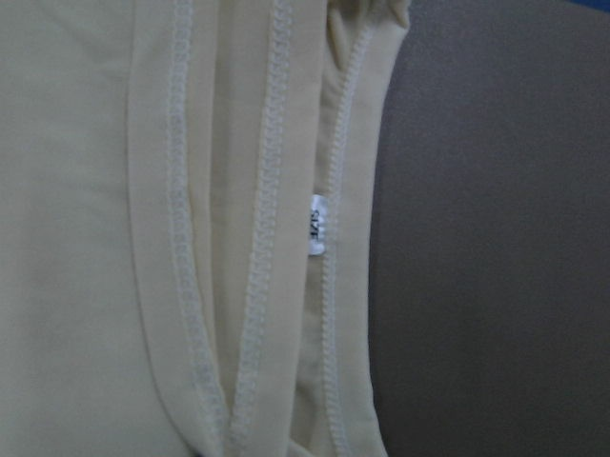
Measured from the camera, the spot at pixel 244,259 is 14.2 cm away.
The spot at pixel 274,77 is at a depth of 14.6 cm.
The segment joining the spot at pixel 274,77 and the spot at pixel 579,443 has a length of 16.6 cm.
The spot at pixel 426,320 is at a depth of 15.2 cm.
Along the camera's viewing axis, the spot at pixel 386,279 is 15.1 cm out.
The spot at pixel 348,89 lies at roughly 14.9 cm from the camera.
